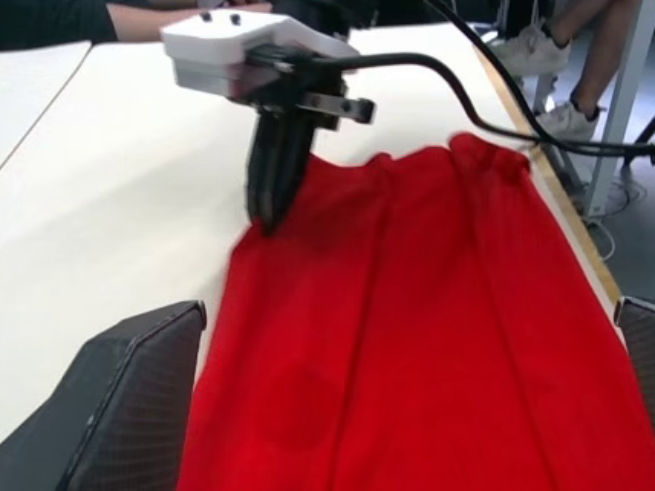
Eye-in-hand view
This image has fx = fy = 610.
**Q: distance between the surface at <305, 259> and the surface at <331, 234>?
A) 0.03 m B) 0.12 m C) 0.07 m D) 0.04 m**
A

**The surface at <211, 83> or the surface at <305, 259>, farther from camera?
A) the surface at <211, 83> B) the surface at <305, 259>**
B

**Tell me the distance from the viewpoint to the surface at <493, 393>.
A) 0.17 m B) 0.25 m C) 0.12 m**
B

